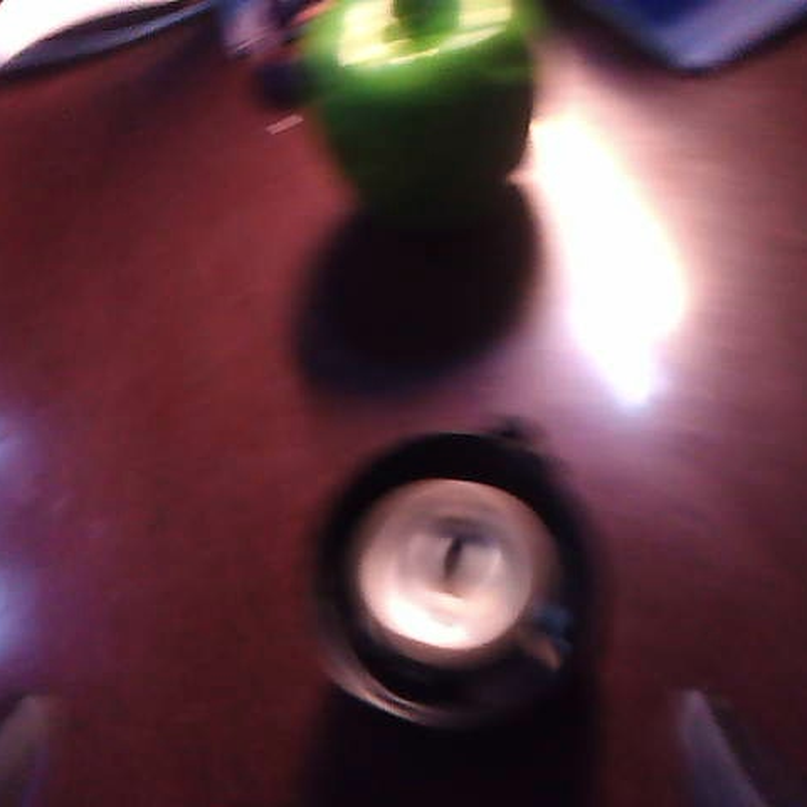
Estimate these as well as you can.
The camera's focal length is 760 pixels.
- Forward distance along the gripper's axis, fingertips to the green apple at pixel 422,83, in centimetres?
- That'd be 16.4 centimetres.
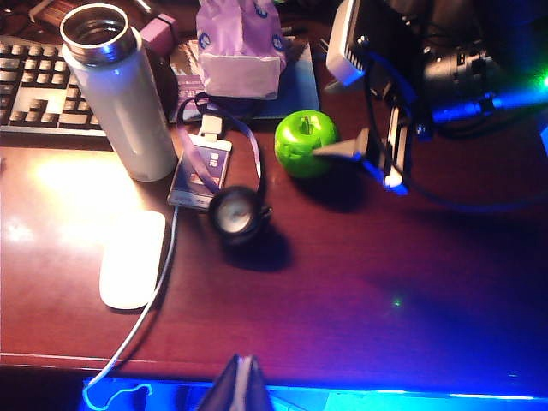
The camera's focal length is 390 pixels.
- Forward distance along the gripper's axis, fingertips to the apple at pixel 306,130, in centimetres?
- That'd be 37.5 centimetres.
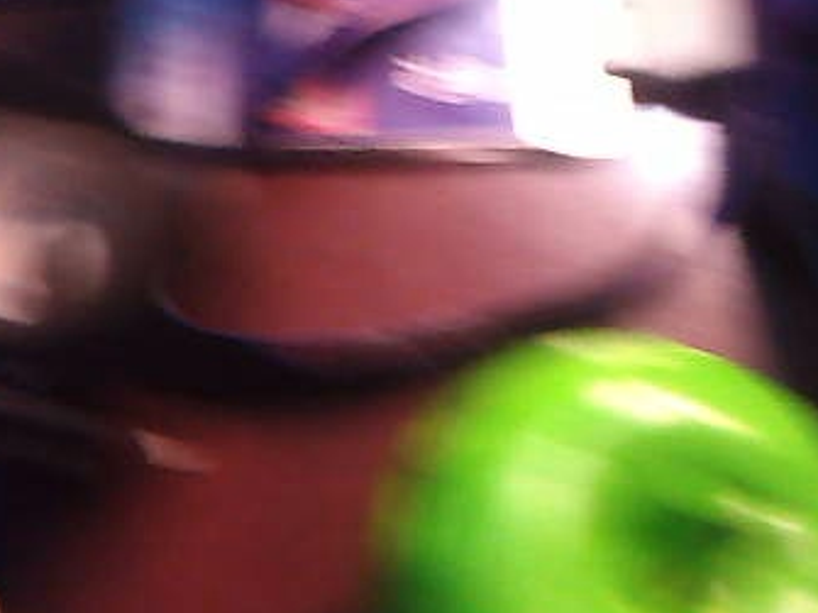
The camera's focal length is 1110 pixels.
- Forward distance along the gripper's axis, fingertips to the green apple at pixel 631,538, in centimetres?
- That'd be 4.4 centimetres.
